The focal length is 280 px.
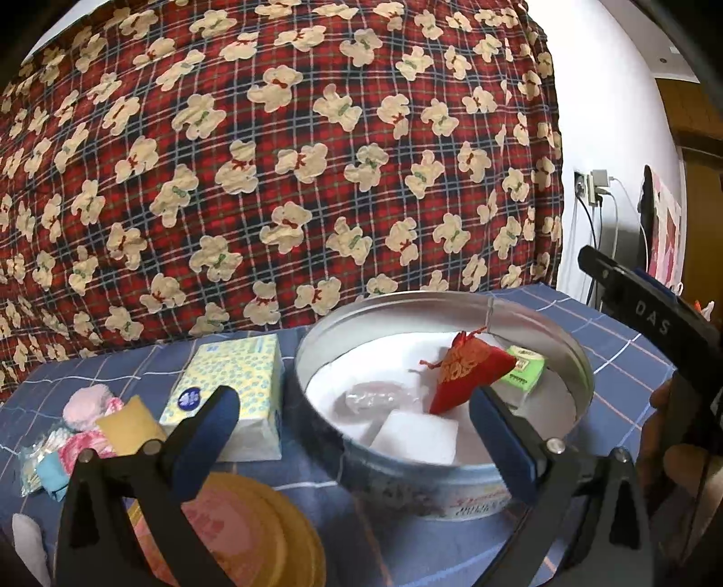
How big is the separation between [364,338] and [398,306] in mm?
60

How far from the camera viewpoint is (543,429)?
17.6 centimetres

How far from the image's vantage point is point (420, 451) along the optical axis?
161 mm

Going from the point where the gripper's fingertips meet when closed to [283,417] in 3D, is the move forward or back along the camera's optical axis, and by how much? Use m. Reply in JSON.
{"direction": "forward", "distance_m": 0.105}

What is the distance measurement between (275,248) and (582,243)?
807 millimetres

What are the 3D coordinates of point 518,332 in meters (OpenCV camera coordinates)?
(0.203, 0.029, 0.295)

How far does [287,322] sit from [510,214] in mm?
479

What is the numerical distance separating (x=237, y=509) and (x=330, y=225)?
0.363m

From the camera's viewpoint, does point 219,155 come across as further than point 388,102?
No

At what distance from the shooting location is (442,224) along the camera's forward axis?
1.464 ft

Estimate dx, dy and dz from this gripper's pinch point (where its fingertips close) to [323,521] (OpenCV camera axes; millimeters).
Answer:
(-20, 105, 11)

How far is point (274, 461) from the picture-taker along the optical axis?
0.190 m

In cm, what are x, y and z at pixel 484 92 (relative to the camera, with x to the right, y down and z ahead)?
(24.9, -41.2, 36.0)

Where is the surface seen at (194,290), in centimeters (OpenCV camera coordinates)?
(-23.4, -2.7, 35.7)

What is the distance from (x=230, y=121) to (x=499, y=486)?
0.454 meters

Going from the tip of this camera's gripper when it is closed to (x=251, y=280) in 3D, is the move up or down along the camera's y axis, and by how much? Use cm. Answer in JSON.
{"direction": "up", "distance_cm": 7.7}

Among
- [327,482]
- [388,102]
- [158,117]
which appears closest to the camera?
[327,482]

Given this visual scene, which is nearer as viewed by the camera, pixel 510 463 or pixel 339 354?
pixel 510 463

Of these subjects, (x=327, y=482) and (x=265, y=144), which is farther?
(x=265, y=144)

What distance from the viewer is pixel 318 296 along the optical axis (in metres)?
0.435

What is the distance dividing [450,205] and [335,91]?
0.883ft

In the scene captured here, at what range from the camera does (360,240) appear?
42.0 cm

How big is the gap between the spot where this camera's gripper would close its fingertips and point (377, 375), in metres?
0.165

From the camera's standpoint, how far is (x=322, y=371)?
291mm

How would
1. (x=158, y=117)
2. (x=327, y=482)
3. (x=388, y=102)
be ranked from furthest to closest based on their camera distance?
(x=388, y=102) → (x=158, y=117) → (x=327, y=482)

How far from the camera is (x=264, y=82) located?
0.267m

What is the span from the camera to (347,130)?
13.38 inches
